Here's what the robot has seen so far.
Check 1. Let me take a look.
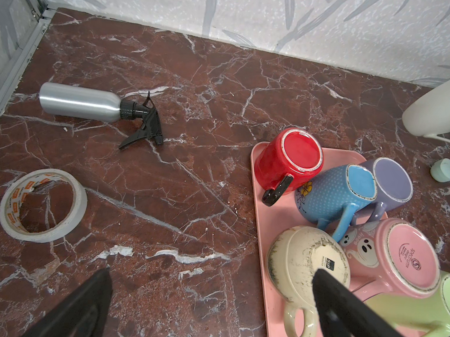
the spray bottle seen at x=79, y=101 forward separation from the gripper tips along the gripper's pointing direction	270 mm
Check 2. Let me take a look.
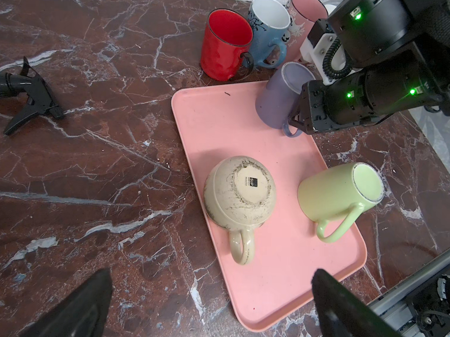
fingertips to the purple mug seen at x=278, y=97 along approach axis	308 mm
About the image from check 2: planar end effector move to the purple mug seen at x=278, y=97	right 119 mm and up 36 mm
